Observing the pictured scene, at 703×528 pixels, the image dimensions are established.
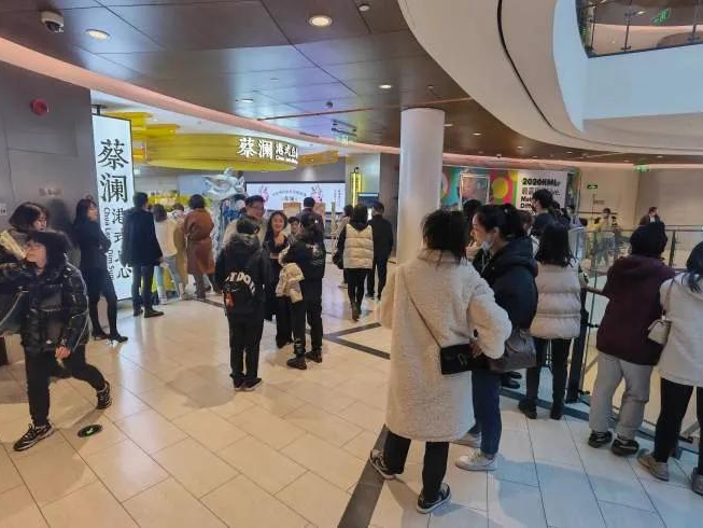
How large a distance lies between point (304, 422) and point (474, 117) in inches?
207

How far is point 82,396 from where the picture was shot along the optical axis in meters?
3.25

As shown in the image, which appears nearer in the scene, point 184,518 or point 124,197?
point 184,518

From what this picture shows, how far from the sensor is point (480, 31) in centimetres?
287

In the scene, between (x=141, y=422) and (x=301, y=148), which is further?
(x=301, y=148)

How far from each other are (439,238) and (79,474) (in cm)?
241

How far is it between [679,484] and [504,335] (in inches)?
64.7

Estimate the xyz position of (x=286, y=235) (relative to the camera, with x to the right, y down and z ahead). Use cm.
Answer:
(-68, -30, 431)

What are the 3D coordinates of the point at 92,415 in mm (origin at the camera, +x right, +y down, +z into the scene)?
(-1881, 1096, 2957)

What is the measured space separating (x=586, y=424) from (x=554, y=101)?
353 centimetres

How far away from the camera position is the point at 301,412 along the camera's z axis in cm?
305

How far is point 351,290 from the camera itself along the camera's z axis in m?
5.45

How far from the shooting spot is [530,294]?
6.95 feet

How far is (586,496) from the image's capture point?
2.23 meters

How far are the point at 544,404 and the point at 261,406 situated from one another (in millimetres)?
2191

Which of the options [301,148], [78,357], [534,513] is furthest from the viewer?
[301,148]

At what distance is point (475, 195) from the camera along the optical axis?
1274 centimetres

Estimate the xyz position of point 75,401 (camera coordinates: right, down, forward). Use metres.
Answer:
(-2.13, 1.06, 3.15)

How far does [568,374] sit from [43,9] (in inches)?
183

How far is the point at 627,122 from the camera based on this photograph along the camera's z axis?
20.3ft

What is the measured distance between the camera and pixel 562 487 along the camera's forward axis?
7.52 ft

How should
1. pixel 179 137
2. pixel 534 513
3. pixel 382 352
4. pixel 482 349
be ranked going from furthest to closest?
pixel 179 137, pixel 382 352, pixel 534 513, pixel 482 349
